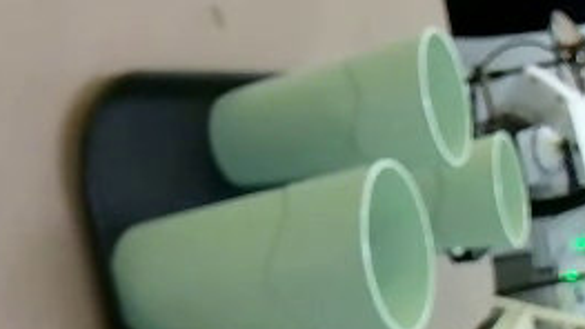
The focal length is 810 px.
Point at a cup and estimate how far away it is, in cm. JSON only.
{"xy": [316, 258], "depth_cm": 36.5}
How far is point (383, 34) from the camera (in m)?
0.860
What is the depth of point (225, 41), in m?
0.574
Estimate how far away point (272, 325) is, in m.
0.394
